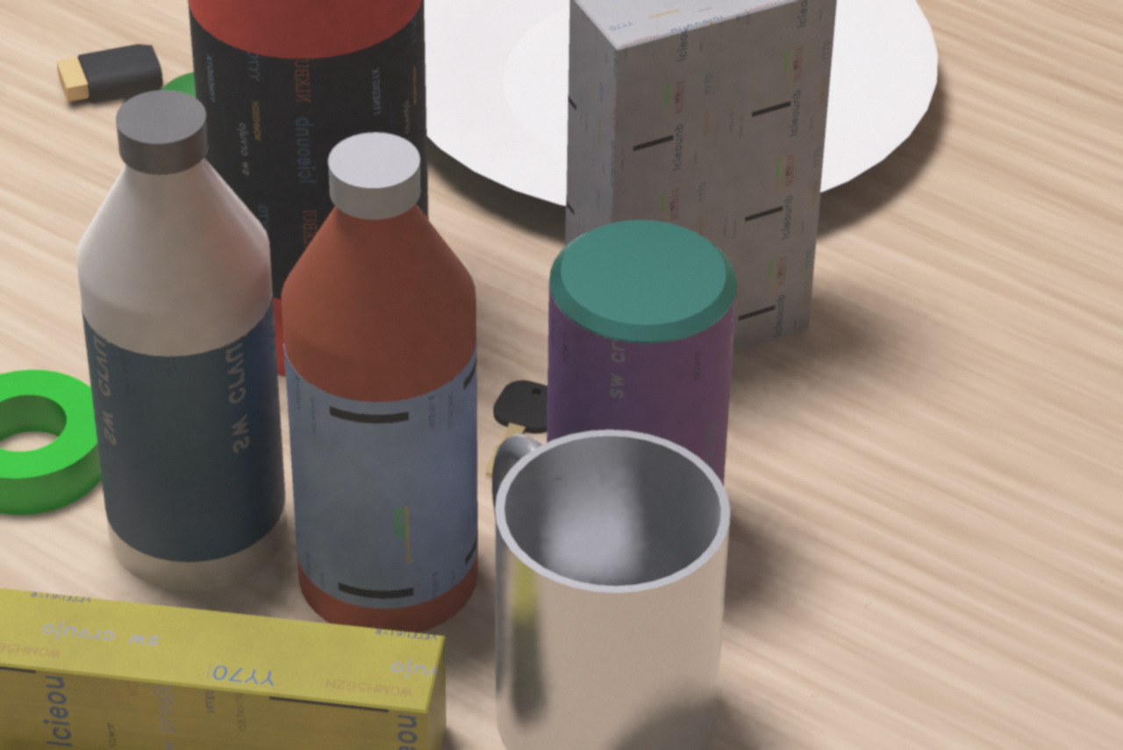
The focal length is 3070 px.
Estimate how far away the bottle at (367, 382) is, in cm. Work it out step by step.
True size ~ 6.5 cm
Endpoints: (286, 384), (477, 381)
Size in pixels = sqrt((477 - 286)**2 + (384 - 381)**2) = 191 px
Distance from the camera = focal length * true size / size in pixels = 3070 * 6.5 / 191 = 104.5 cm
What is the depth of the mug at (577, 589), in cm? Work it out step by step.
True size ~ 7.6 cm
Endpoints: (496, 589), (724, 589)
Size in pixels = 724 - 496 = 228 px
Distance from the camera = focal length * true size / size in pixels = 3070 * 7.6 / 228 = 102.3 cm
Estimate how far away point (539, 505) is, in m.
1.051
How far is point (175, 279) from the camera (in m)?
1.034
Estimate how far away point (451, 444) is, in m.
1.061
